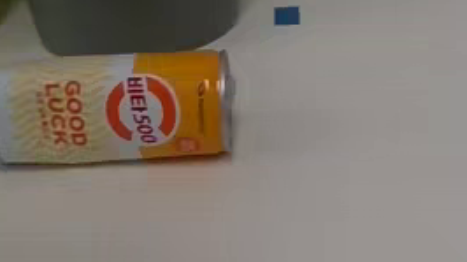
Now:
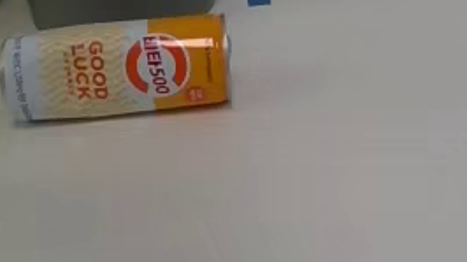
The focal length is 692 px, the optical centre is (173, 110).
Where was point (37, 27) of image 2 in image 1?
[42, 41]
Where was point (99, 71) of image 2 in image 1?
[76, 114]
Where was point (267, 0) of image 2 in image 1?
[296, 19]
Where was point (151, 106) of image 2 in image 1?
[137, 155]
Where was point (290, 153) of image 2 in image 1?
[288, 229]
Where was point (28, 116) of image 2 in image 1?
[0, 160]
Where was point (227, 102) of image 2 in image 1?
[224, 153]
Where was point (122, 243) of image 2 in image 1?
out of view
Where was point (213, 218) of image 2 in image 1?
out of view
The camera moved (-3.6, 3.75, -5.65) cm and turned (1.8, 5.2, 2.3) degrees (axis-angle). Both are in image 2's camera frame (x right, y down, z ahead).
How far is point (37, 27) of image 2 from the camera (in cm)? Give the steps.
In image 1: (42, 41)
Lens distortion: small
Corrected for the turn = (42, 41) rotated by (-1.8, -5.2, -2.3) degrees = (-26, 68)
Parallax in x = -26 - 37 = -63 px
Pixels from centre = -26 - 173 = -199 px
Depth = (focal length * move right - pixels from centre * move ahead) / parallax = (692 * (-3.6) - (-199) * (-5.65)) / (-63) = (-2491.2 - 1124.35) / (-63) = -3615.55 / (-63) = 57.4 cm
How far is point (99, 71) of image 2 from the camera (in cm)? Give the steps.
In image 1: (76, 114)
Lens distortion: small
Corrected for the turn = (76, 114) rotated by (-1.8, -5.2, -2.3) degrees = (12, 141)
Parallax in x = 12 - 99 = -87 px
Pixels from centre = 12 - 173 = -161 px
Depth = (focal length * move right - pixels from centre * move ahead) / parallax = (692 * (-3.6) - (-161) * (-5.65)) / (-87) = (-2491.2 - 909.65) / (-87) = -3400.85 / (-87) = 39.1 cm
